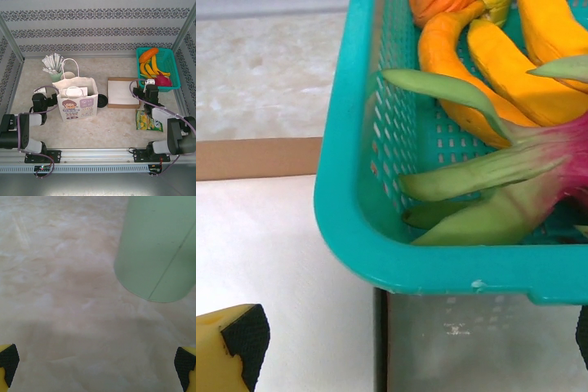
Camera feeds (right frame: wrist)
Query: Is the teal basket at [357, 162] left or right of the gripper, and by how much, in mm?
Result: 22 millimeters left
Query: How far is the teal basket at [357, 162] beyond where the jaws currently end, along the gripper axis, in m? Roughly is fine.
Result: 0.03 meters
